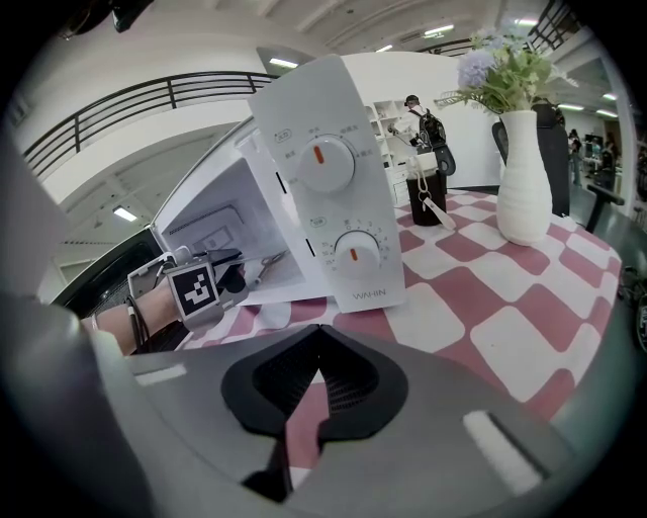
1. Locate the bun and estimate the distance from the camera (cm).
I don't see any bun in this image.
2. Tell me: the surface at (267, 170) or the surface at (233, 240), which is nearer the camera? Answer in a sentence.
Of the surface at (233, 240) and the surface at (267, 170), the one nearer the lens is the surface at (267, 170).
